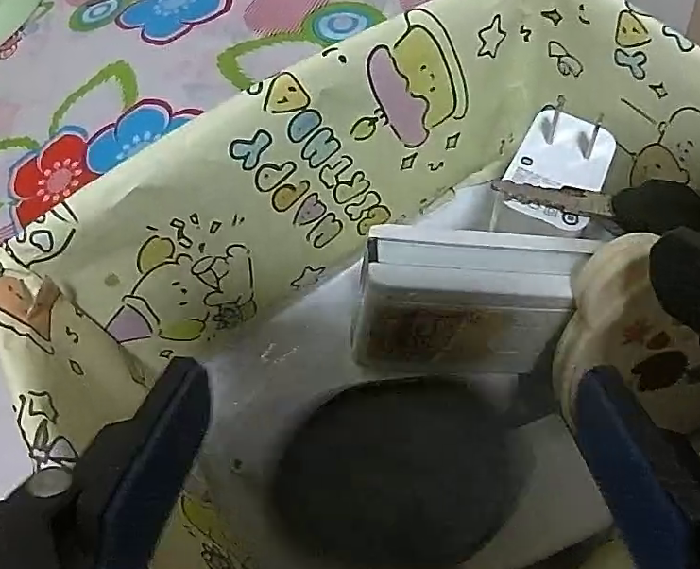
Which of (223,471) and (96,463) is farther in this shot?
(223,471)

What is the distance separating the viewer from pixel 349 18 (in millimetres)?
311

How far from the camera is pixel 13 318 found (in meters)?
0.115

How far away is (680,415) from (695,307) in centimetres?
7.3

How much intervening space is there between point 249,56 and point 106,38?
4.62 inches

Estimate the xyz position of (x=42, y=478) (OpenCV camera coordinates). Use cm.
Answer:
(-4.6, 3.0, 7.5)

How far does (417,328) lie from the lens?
0.147 metres

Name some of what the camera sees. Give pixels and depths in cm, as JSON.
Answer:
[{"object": "yellow cartoon-print box", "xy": [343, 137], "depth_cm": 16.3}]

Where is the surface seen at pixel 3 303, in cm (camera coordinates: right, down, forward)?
(-7.9, 0.7, 11.6)

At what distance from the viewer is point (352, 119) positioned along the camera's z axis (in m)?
0.160

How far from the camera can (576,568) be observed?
146 mm

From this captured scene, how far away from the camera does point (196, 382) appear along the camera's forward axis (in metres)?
0.108

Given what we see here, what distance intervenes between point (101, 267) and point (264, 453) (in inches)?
2.92

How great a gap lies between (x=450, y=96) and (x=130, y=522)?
0.150 m

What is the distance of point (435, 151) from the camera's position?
0.188 metres

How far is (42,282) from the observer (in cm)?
12.8

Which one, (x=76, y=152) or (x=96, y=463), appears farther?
(x=76, y=152)

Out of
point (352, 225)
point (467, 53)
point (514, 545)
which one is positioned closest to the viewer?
point (514, 545)
